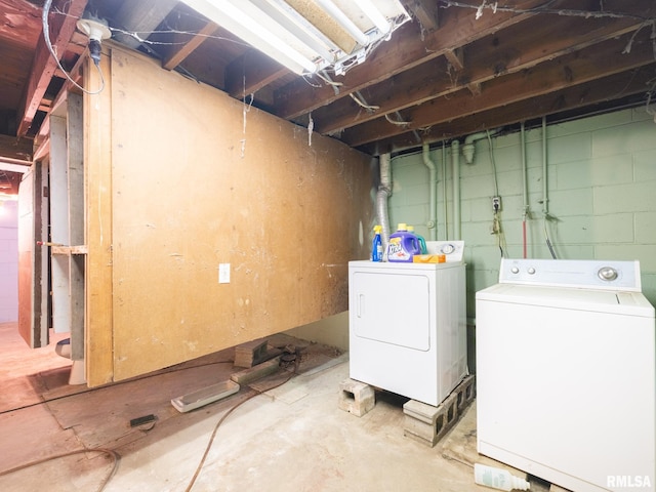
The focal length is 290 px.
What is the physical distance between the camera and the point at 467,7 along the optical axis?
134 centimetres

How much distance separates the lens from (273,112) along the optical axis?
7.48 ft

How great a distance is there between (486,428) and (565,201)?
5.82ft

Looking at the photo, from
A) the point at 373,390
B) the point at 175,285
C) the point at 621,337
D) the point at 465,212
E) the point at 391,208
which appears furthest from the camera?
the point at 391,208

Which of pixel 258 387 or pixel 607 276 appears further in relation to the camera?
pixel 258 387

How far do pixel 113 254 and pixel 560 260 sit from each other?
2.53 m

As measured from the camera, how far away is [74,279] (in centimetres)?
161

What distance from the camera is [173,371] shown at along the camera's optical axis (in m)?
2.83

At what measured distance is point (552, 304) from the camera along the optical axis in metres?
1.37

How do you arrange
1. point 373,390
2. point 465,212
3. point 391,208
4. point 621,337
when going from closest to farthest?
point 621,337 < point 373,390 < point 465,212 < point 391,208

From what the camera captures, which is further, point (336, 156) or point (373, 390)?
point (336, 156)

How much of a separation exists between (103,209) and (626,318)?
2.39 metres

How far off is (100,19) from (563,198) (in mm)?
3035

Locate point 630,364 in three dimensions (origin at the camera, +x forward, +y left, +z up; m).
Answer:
(1.20, -1.27, -0.50)

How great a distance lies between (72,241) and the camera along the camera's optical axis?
5.29 ft

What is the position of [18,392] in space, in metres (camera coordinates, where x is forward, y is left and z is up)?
(2.40, 2.61, -1.23)

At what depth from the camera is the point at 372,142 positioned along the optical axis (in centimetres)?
293

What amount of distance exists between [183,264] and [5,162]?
251cm

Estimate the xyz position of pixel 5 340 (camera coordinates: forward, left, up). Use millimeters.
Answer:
(3768, 4259, -1253)

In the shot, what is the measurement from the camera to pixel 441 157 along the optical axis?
2.74 metres

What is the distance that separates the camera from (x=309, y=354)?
329 cm

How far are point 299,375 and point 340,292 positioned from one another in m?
0.87

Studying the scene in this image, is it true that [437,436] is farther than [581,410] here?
Yes
